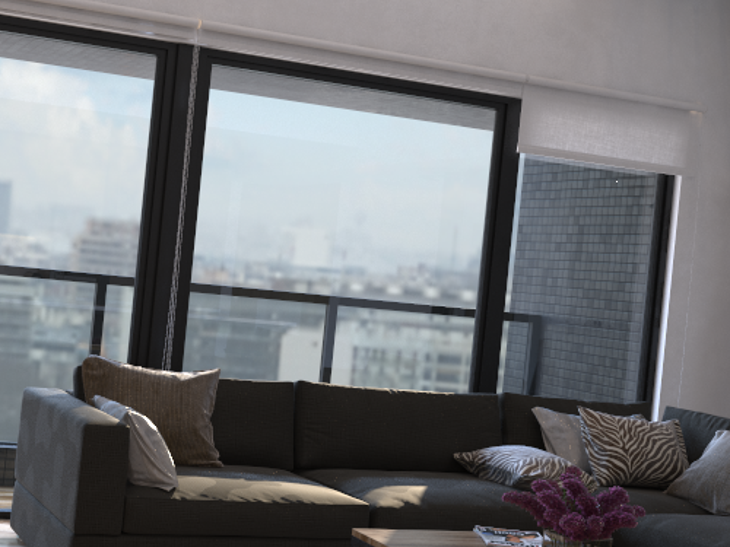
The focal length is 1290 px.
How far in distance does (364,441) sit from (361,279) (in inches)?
37.0

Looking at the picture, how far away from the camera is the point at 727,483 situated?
5.11 metres

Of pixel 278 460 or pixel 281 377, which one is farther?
pixel 281 377

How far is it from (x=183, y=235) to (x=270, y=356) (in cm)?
68

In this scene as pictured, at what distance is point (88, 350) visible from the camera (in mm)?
5362

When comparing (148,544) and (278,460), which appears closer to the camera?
(148,544)

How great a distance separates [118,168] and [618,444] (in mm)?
2359

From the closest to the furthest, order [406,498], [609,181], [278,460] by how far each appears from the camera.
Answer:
1. [406,498]
2. [278,460]
3. [609,181]

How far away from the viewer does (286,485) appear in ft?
14.9

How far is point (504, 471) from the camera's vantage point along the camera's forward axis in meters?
5.12

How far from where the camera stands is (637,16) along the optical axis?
21.1 feet

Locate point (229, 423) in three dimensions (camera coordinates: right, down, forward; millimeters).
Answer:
(-526, 586, 5017)

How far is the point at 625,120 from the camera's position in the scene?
6.41m

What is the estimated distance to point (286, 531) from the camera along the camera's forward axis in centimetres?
436

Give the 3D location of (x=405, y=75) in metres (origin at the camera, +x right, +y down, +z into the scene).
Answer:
(0.18, -0.89, 5.87)

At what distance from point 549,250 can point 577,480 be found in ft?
9.50

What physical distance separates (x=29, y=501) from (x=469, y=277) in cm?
244

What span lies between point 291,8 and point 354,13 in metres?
0.30

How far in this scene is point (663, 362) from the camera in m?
6.57

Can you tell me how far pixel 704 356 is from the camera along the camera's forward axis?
21.9 feet

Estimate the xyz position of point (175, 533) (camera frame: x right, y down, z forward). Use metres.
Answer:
(-0.62, 0.85, 4.20)

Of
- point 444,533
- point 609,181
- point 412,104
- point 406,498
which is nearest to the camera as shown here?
point 444,533

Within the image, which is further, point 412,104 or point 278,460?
point 412,104
